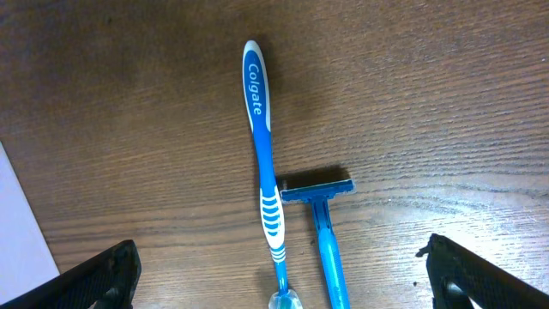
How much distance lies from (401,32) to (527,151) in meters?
0.091

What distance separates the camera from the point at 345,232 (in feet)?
0.556

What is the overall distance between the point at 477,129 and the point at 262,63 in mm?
118

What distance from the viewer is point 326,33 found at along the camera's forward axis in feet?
0.475

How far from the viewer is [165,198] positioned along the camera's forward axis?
0.600ft

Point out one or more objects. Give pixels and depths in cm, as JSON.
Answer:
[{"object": "toothbrush", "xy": [261, 129], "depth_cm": 15.0}]

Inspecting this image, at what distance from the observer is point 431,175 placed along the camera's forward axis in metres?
0.154

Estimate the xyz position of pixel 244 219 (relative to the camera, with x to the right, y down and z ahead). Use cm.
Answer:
(-1.7, 4.2, 17.8)

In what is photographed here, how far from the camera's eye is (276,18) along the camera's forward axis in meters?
0.147

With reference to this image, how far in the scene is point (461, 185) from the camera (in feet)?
0.500

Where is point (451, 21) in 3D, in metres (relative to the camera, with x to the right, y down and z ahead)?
(0.088, -0.065, 0.135)

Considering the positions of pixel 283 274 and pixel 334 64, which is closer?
pixel 334 64

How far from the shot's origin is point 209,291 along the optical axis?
195 millimetres

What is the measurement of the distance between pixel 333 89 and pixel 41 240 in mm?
233

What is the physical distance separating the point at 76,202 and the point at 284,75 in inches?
6.67

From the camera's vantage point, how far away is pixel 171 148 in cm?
17.4

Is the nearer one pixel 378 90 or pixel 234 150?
pixel 378 90
